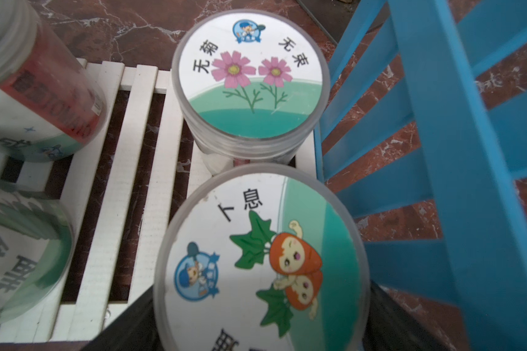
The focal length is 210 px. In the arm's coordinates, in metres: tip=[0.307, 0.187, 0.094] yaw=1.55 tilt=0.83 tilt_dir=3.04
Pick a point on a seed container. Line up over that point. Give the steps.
Seed container: at (259, 263)
Where the gripper would land: (264, 286)
Offset right in the image ≈ -0.004 m
Offset up in the image ≈ 0.011 m
Image right, in the arm's axes = (cos(yaw), sin(yaw)) = (cos(1.55), sin(1.55)) = (0.021, 1.000)
Image up, in the arm's axes = (-sin(yaw), cos(yaw)) = (-1.000, 0.021)
Move = offset right * image right + offset up * image up = -0.004 * (0.021, 1.000) + 0.011 * (-1.000, 0.021) = (-0.011, -0.004) m
Target = tip + move = (0.307, 0.187) + (-0.011, -0.004) = (0.296, 0.183) m
Distance to move = sqrt((-0.011)^2 + (-0.004)^2) = 0.012 m
Already lined up (within 0.02 m)? 0.012 < 0.02, so yes
